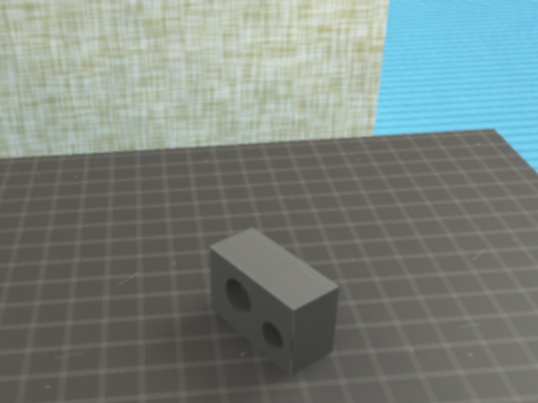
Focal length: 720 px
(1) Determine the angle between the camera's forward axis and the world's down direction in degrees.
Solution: 59
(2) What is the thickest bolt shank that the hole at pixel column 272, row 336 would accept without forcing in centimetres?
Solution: 1.7
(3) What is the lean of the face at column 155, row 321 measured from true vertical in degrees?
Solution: 90
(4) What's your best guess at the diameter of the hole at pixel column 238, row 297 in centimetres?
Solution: 2.2
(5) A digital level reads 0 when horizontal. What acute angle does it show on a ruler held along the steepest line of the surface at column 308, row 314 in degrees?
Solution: 90
